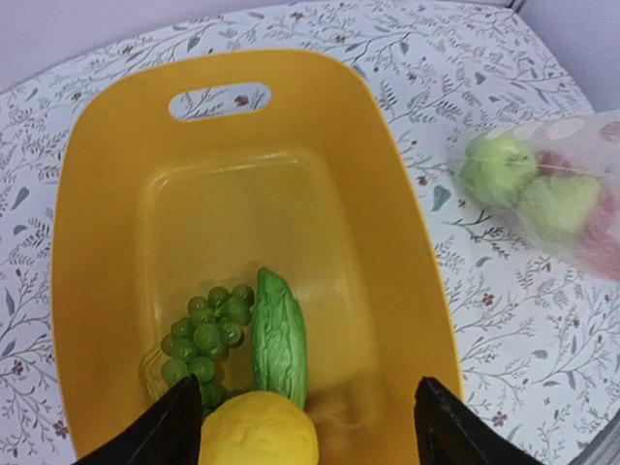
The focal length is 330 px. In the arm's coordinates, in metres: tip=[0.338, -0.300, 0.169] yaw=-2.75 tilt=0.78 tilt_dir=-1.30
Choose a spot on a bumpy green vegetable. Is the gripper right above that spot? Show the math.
Bumpy green vegetable: at (279, 339)
Where the gripper would land: (287, 363)
Gap right in the picture: about -0.005 m
Gap up in the picture: about 0.017 m
Picture right, in the arm's axes = (cos(yaw), sin(yaw)) = (cos(-2.75), sin(-2.75)) = (-0.924, -0.382)
Picture up, in the arm's axes = (-sin(yaw), cos(yaw)) = (0.382, -0.924)
Move = gap right * picture right + gap up * picture up = -0.005 * (-0.924, -0.382) + 0.017 * (0.382, -0.924) = (0.011, -0.014) m
Goal = tip + move = (0.338, -0.300) + (0.011, -0.014) = (0.349, -0.314) m
Length of the move = sqrt(0.011^2 + (-0.014)^2) = 0.018 m
Lined up (within 0.02 m)? 0.018 < 0.02, so yes
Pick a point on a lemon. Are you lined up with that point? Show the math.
Lemon: at (257, 430)
Where the gripper would land: (287, 363)
Gap right in the picture: about -0.019 m
Gap up in the picture: about -0.035 m
Picture right, in the arm's axes = (cos(yaw), sin(yaw)) = (cos(-2.75), sin(-2.75)) = (-0.924, -0.382)
Picture up, in the arm's axes = (-sin(yaw), cos(yaw)) = (0.382, -0.924)
Move = gap right * picture right + gap up * picture up = -0.019 * (-0.924, -0.382) + (-0.035) * (0.382, -0.924) = (0.004, 0.040) m
Goal = tip + move = (0.338, -0.300) + (0.004, 0.040) = (0.342, -0.260) m
Length of the move = sqrt(0.004^2 + 0.040^2) = 0.040 m
Lined up (within 0.02 m)? 0.040 >= 0.02, so no
